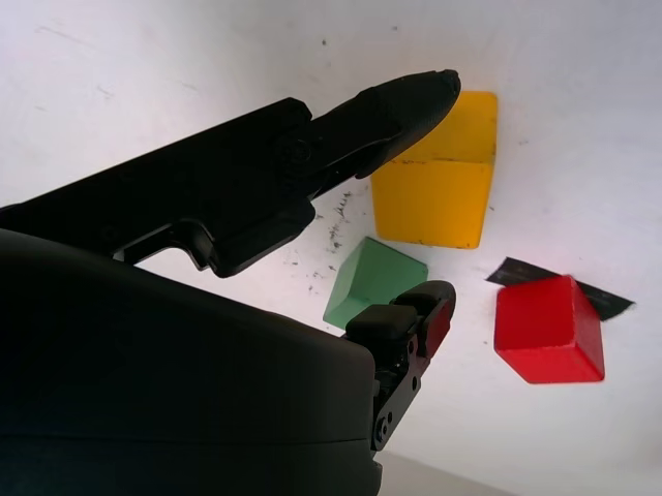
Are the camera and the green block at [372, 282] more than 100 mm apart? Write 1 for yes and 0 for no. 1
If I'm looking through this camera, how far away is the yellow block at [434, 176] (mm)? 147 mm.
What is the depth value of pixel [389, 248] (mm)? 268 mm.
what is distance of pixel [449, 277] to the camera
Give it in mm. 279 mm.
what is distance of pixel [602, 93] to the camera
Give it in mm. 161 mm.
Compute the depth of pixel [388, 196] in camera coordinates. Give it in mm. 161 mm.
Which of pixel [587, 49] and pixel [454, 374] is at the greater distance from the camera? Pixel [454, 374].
